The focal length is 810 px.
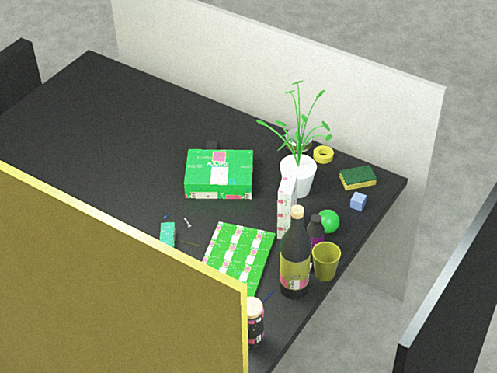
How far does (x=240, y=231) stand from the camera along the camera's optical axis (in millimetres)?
2263

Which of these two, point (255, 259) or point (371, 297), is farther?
point (371, 297)

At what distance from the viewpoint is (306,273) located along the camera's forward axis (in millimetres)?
2055

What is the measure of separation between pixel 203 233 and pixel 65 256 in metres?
0.477

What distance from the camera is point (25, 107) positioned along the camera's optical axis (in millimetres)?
2695

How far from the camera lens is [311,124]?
108.57 inches

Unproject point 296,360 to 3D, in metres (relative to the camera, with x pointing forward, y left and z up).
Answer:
(2.887, -0.171, -0.625)

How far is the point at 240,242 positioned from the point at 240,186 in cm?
18.5

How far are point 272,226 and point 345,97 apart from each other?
556 mm

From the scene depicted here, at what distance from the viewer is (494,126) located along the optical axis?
379.1 cm

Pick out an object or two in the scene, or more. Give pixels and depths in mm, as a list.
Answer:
- ball [329, 221]: 2228 mm
- block [358, 201]: 2313 mm

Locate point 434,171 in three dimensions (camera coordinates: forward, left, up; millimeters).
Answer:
(3578, -826, 67)

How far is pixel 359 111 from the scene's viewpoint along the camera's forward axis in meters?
2.599

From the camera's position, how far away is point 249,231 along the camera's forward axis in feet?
7.429

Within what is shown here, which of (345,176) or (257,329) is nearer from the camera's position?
(257,329)

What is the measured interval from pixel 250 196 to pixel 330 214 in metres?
0.262

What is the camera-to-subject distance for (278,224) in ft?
7.287

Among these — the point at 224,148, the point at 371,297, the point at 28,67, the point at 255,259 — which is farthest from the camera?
the point at 28,67
